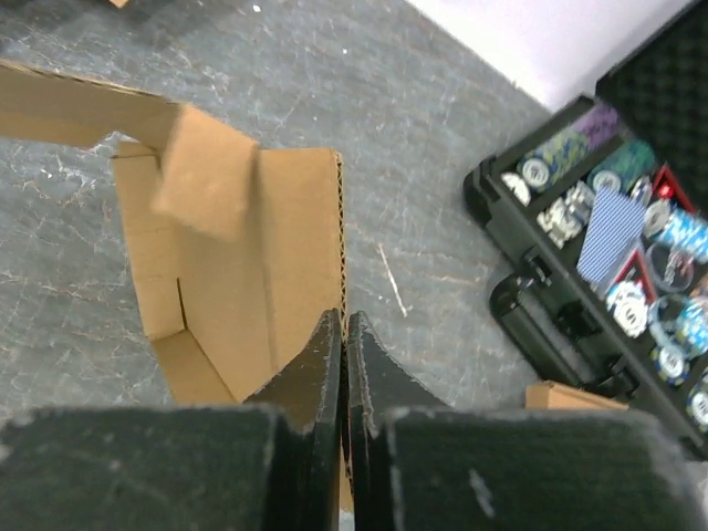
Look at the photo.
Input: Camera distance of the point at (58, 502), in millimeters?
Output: About 30 millimeters.
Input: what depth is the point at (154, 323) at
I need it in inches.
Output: About 13.4 inches.
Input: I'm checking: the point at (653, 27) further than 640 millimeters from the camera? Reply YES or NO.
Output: NO.
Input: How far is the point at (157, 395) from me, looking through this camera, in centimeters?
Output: About 33.7 centimeters.
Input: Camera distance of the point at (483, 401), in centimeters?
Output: About 41.7 centimeters.
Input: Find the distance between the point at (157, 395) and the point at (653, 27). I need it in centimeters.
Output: About 56.4 centimeters.
